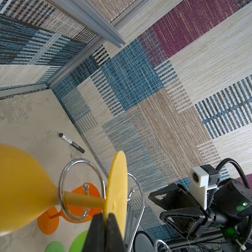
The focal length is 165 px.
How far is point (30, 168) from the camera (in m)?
0.140
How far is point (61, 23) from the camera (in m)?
0.455
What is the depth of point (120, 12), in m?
0.609
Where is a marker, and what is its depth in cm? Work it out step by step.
Position in the image: (71, 142)
Opposite edges: (59, 133), (84, 152)
Span in pixels = sqrt((84 - 59)**2 + (152 - 133)**2) = 31 px
True span ~ 14.3 cm
Depth = focal length * true span / span in pixels = 165 * 14.3 / 31 = 76.1 cm
